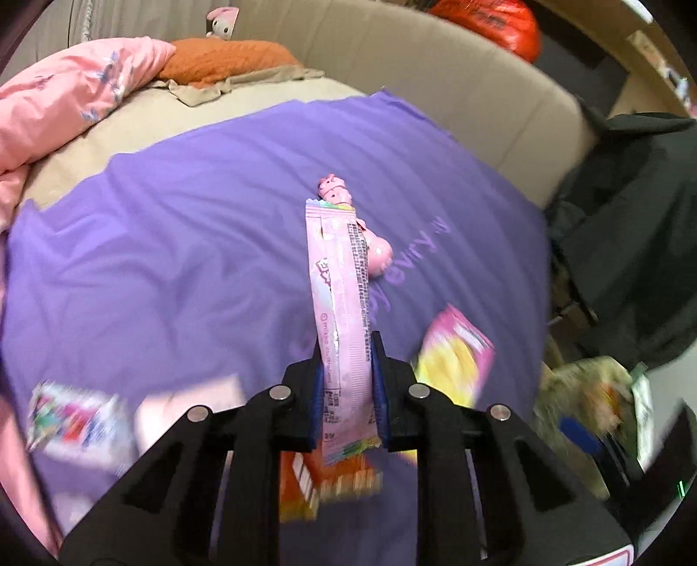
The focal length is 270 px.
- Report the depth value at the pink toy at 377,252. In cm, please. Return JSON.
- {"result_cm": 23.7}
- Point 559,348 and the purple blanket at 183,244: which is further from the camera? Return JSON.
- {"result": "point 559,348"}
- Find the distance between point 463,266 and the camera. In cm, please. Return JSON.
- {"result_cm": 30.1}
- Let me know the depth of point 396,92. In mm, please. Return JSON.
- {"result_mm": 641}
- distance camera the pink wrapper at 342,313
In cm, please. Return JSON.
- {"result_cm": 10.4}
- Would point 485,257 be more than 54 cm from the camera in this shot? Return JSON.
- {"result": false}
